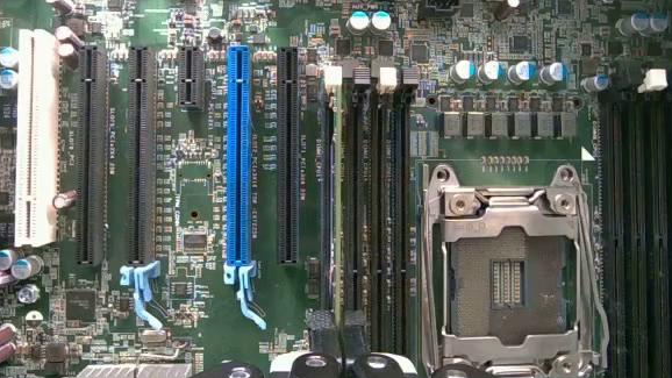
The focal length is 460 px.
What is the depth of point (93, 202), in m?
0.186
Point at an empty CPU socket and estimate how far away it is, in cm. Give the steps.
Pixel: (508, 277)
Edge pixels: (507, 371), (509, 186)
Apparent size = sqrt((509 - 507)**2 + (371 - 186)**2) = 185 px
Real size ~ 7.9 cm
Depth = focal length * real size / apparent size = 460 * 7.9 / 185 = 19.6 cm
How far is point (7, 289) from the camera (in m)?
0.190
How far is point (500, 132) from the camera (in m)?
0.198
